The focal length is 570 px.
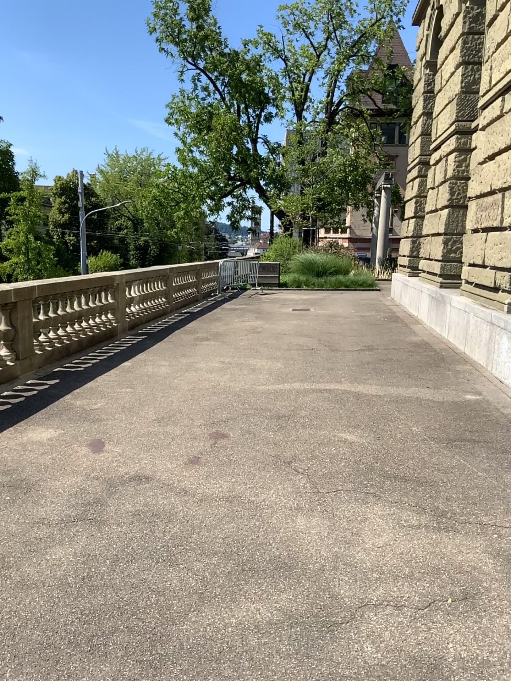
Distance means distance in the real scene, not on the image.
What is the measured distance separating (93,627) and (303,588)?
92cm

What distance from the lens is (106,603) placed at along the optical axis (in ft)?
8.07

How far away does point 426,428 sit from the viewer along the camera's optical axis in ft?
15.4

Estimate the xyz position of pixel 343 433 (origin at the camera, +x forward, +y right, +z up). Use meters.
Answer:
(4.61, 0.72, -0.82)

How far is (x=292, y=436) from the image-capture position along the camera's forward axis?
4598mm

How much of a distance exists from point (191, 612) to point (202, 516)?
850mm

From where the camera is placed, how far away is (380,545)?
114 inches

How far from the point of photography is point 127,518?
322 cm

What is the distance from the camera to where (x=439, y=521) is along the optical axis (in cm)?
313

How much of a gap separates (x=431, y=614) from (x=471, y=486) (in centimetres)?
137

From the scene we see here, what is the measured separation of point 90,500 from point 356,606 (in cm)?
182

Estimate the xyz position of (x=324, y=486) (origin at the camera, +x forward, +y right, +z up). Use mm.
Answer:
(3604, 447, -979)

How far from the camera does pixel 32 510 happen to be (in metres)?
3.35

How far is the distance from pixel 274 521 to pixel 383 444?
1494 mm

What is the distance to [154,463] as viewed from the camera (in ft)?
13.0

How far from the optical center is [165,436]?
4645 mm

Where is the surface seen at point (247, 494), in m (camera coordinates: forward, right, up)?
(3.50, -0.04, -1.00)
